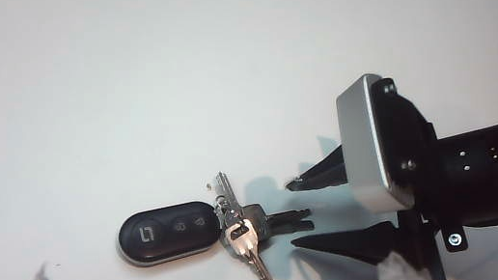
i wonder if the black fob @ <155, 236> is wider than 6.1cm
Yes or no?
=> no
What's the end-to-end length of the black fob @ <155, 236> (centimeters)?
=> 6.6
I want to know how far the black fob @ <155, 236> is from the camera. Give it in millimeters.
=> 281
